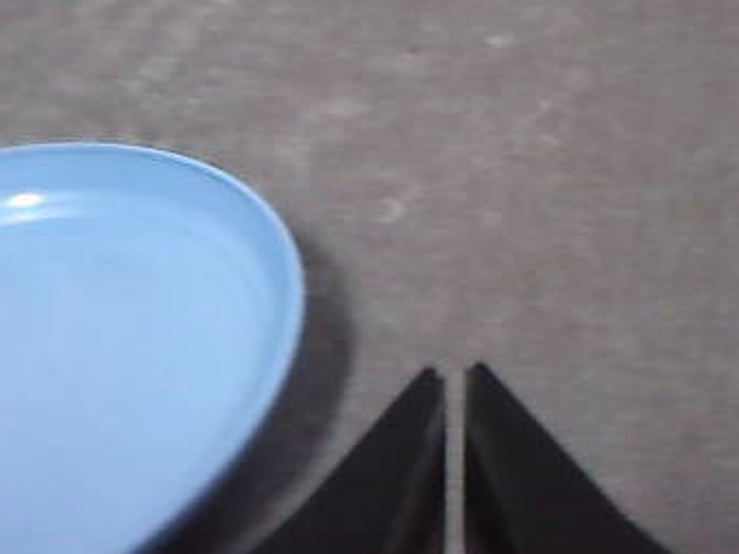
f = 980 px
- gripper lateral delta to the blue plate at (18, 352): left by 13 centimetres
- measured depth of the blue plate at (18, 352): 30 centimetres
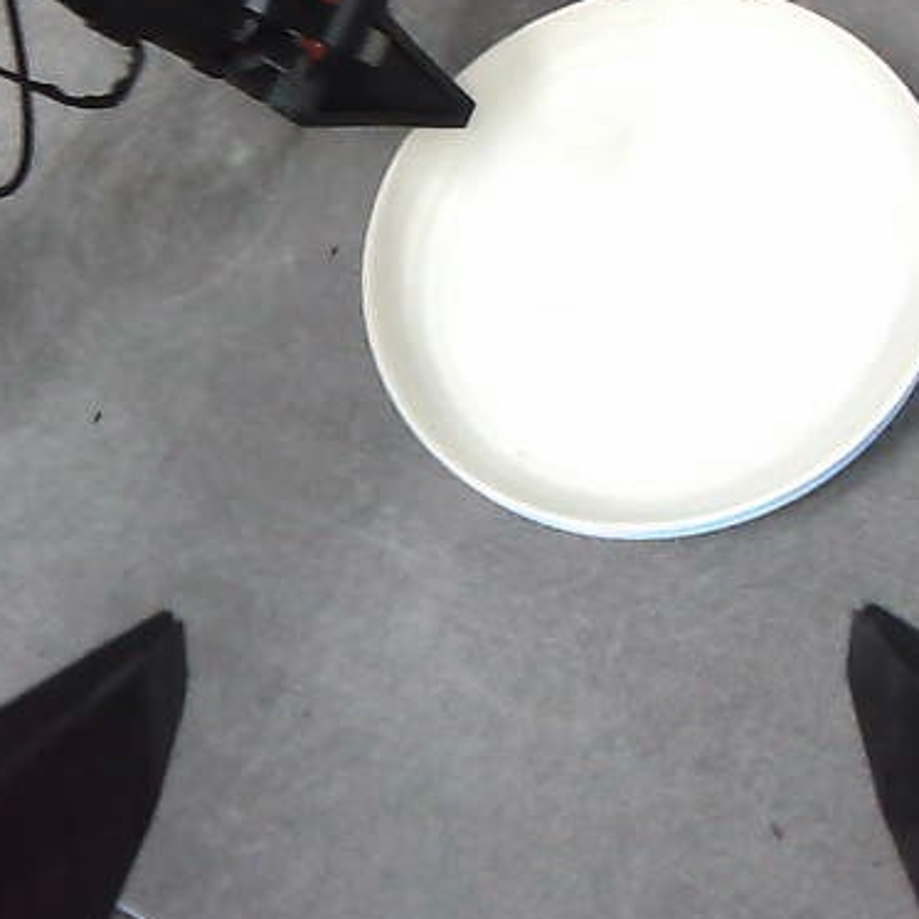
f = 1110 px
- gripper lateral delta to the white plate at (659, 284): right by 5 centimetres
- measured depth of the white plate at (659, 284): 41 centimetres
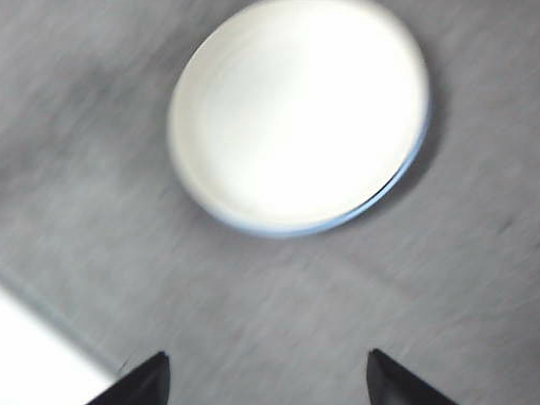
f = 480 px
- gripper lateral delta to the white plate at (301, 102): right by 3 centimetres
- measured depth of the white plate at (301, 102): 40 centimetres
